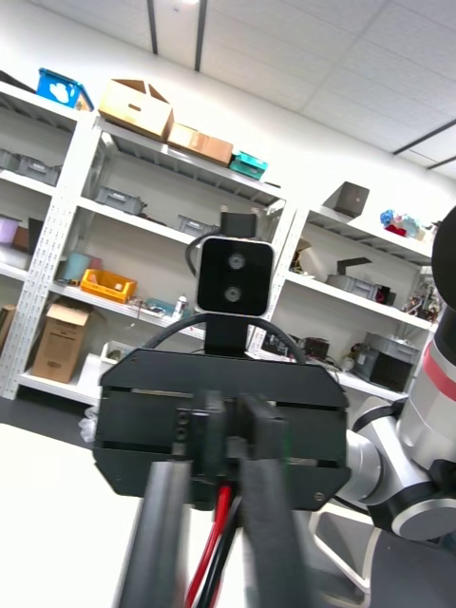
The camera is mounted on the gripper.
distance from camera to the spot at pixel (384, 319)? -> Around 313 cm.
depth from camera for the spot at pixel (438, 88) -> Around 228 cm.
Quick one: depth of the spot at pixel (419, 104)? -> Around 246 cm.
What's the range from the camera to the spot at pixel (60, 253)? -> Around 231 cm.
